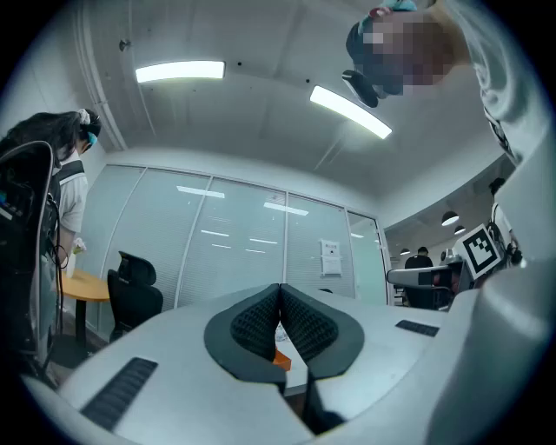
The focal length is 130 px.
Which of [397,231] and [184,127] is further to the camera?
[397,231]

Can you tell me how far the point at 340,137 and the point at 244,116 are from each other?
76.81 inches

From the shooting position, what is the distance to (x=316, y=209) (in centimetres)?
220.1

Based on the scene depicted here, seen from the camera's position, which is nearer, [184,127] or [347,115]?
[347,115]

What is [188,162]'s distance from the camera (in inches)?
71.54

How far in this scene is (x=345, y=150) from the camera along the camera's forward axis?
9.066 feet

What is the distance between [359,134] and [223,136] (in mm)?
2917

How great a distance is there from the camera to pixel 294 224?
76.16 inches

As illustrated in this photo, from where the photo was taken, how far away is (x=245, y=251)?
61.38 inches

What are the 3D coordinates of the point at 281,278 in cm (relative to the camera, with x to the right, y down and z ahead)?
(2.7, 72.1, 155.4)

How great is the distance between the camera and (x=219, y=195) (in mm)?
1754

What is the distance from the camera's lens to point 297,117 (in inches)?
87.59

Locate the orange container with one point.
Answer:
(281, 356)

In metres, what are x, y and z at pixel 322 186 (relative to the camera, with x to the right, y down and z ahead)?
(0.880, -0.692, 2.514)

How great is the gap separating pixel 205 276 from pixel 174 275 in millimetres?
375

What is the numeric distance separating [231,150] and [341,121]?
2.307 meters

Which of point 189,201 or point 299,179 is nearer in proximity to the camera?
point 189,201

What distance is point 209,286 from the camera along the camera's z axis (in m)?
1.276
